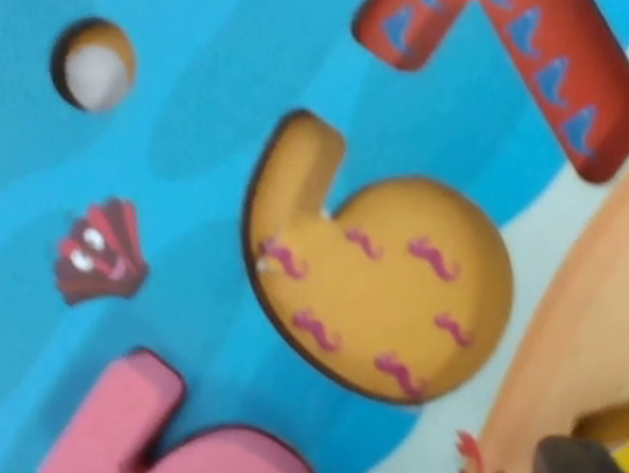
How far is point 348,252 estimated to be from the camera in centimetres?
14.0

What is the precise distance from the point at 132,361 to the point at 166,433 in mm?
11

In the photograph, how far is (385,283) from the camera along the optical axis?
0.139 metres

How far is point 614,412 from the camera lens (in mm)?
130

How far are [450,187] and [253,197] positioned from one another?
26 millimetres

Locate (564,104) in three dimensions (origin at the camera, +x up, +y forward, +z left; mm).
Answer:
(16, 132, -31)

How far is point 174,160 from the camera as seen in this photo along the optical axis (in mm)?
143

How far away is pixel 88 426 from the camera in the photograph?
0.462 feet

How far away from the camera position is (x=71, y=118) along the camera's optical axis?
14.7 centimetres

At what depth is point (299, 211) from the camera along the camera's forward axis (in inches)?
5.59

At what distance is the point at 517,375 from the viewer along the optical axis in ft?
0.437

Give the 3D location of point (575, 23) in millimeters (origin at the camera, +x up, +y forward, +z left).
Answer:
(26, 132, -32)

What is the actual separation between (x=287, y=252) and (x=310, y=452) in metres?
0.026

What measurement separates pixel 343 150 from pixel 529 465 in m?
0.047

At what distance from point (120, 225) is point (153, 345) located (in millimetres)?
17

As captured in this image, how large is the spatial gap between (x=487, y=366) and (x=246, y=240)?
1.41 inches

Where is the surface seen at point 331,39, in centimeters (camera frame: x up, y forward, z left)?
(2.5, 13.9, -0.2)

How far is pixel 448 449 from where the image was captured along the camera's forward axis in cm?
13.5
